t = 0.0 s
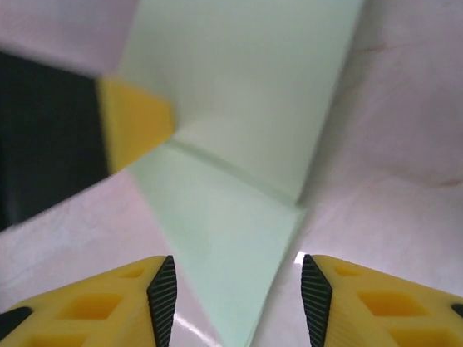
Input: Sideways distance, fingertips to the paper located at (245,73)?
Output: right 0.4 cm
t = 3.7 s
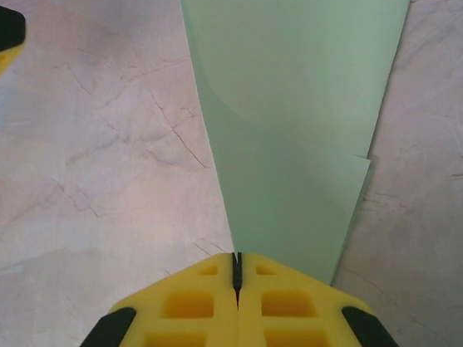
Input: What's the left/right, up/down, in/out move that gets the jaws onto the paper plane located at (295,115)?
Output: right 2.0 cm / up 3.2 cm / forward 4.0 cm
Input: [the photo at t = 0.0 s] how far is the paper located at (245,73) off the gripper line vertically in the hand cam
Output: up 3.9 cm
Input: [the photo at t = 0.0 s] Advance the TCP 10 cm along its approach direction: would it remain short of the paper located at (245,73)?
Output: no
